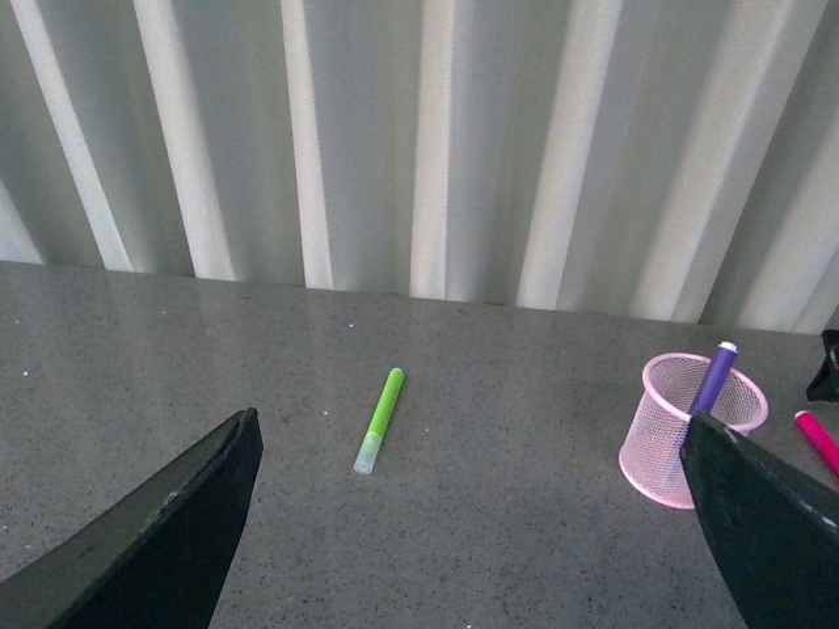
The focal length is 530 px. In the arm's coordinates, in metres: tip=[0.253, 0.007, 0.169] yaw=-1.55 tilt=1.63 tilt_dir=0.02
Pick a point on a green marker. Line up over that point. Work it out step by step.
Green marker: pixel (365, 459)
Going straight down, the gripper lands: below the picture
Offset right in the picture ≈ -0.046 m
Offset up in the picture ≈ 0.262 m
Picture right, in the arm's axes = (cos(yaw), sin(yaw)) = (cos(-1.55), sin(-1.55)) = (0.021, -1.000)
Picture up, in the arm's axes = (-sin(yaw), cos(yaw)) = (1.000, 0.021)
Move = offset right × picture right + offset up × picture up = -0.046 × (0.021, -1.000) + 0.262 × (1.000, 0.021) = (0.261, 0.052) m
Goal = tip + move = (0.253, 0.007) + (0.261, 0.052) = (0.514, 0.059) m
Distance to move = √(0.261² + 0.052²) = 0.266 m
Lined up before the move (within 0.02 m)? 0.266 ≥ 0.02, so no
